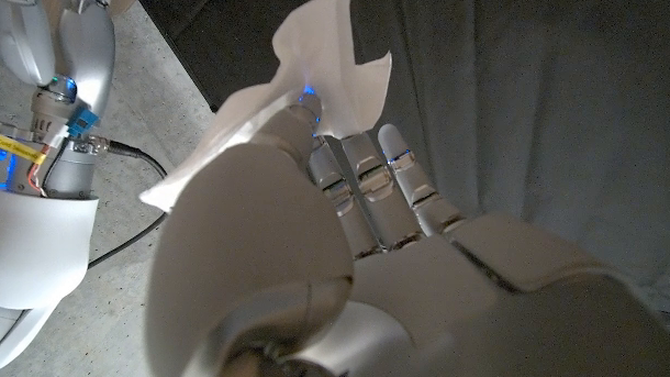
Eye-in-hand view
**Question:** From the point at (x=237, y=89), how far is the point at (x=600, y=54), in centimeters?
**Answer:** 81 centimeters

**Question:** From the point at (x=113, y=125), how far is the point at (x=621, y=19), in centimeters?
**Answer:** 118 centimeters

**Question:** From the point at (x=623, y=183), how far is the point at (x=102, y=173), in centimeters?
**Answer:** 126 centimeters

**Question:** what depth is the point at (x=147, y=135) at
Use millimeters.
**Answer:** 864 millimeters

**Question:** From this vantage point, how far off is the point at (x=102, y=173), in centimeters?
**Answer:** 78 centimeters

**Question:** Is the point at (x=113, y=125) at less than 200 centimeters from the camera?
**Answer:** Yes

